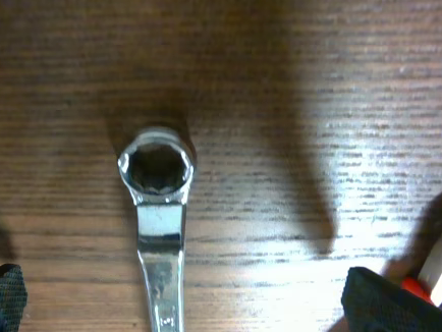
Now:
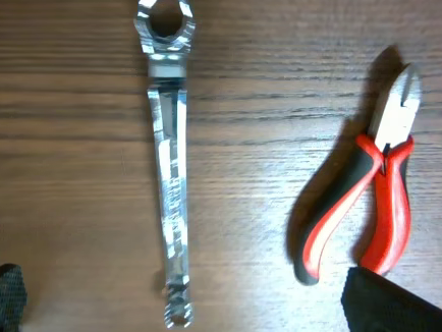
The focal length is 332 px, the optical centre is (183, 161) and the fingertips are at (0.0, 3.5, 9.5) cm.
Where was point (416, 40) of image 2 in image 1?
out of view
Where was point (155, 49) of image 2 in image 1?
[147, 202]
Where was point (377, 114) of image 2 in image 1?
[434, 262]
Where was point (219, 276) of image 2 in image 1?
out of view
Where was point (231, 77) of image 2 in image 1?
[242, 219]
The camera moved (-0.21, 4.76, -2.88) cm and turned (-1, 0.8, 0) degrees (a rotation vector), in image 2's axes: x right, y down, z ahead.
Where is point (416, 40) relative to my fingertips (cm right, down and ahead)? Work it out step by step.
In image 1: out of view, so can't triangulate
Estimated depth ≈ 12.1 cm
Right of the camera = (x − centre x) × depth ÷ focal length = (416 − 183) × 12.1 ÷ 332 = 8.5 cm
Down from the camera = (y − centre y) × depth ÷ focal length = (40 − 161) × 12.1 ÷ 332 = -4.4 cm
From the fingertips = (right, down, depth) − fingertips = (8.5, -4.4, 12.1) − (0.0, 3.5, 9.5) = (8.5, -7.9, 2.6) cm
Between the fingers? no
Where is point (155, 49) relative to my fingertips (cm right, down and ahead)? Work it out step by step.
In image 1: (147, 202)
Lens distortion: small
With the camera's turn undone = (147, 202) rotated by (1, -0.8, 0) degrees = (142, 196)
Shift in y = 196 − 49 = 147 px
Pixels from centre = 196 − 161 = 35 px
Depth = (focal length × move down − pixels from centre × move ahead) ÷ shift = (332 × 4.76 − 35 × (-2.88)) ÷ 147 = (1580.32 − (-100.8)) ÷ 147 = 1681.12 ÷ 147 = 11.4 cm
Right of the camera = (x − centre x) × depth ÷ focal length = (155 − 183) × 11.4 ÷ 332 = -1.0 cm
Down from the camera = (y − centre y) × depth ÷ focal length = (49 − 161) × 11.4 ÷ 332 = -3.8 cm
From the fingertips = (right, down, depth) − fingertips = (-1.0, -3.8, 11.4) − (0.0, 3.5, 9.5) = (-1.0, -7.3, 1.9) cm
Between the fingers? no
